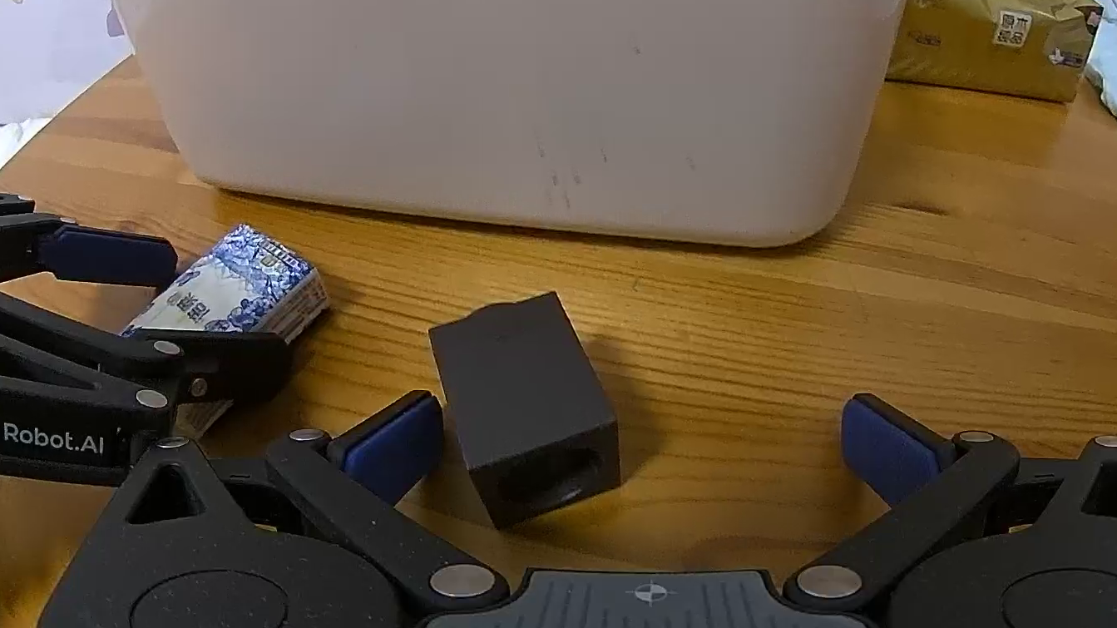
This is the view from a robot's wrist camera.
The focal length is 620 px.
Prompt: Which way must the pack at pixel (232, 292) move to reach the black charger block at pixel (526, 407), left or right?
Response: right

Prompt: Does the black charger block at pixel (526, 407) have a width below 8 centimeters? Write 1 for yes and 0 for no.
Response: 1

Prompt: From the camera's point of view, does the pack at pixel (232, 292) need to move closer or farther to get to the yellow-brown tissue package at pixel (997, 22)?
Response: farther

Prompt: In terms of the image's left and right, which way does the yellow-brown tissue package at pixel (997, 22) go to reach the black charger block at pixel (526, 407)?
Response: left

